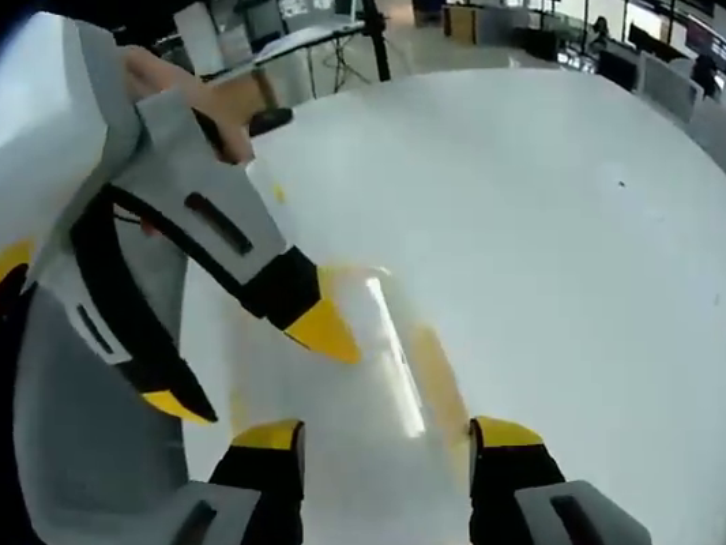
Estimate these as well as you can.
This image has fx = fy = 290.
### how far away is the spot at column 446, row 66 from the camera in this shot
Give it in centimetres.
250.0 cm from the camera.

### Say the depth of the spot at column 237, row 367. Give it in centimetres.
About 23.9 cm from the camera.

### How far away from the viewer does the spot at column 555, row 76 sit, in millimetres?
522 mm or so.

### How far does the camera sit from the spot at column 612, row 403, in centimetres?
It's about 14.6 cm away.

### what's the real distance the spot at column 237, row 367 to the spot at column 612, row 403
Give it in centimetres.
Around 32.6 cm, point to point.

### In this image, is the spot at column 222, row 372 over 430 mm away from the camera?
no

